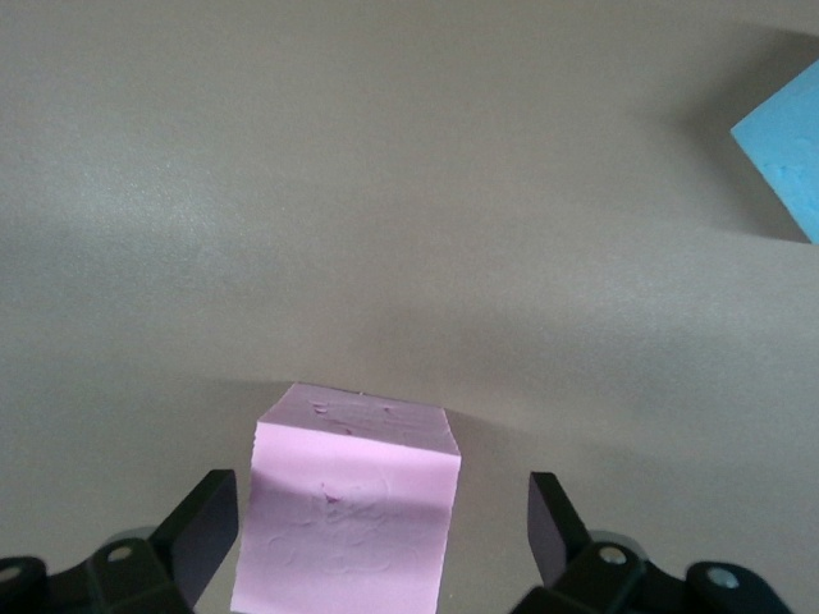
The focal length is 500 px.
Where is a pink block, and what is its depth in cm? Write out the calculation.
Position in the image: (353, 472)
Edge pixels: (251, 495), (448, 523)
Span in the image = sqrt((448 - 251)**2 + (523 - 495)**2) = 199 px
Real span ~ 6.0 cm
Depth = focal length * real span / span in the image = 500 * 6.0 / 199 = 15.1 cm
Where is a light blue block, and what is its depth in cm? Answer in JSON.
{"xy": [777, 134], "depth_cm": 18.6}
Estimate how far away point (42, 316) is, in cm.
20.2
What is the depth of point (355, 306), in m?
0.204
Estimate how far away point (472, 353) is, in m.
0.206
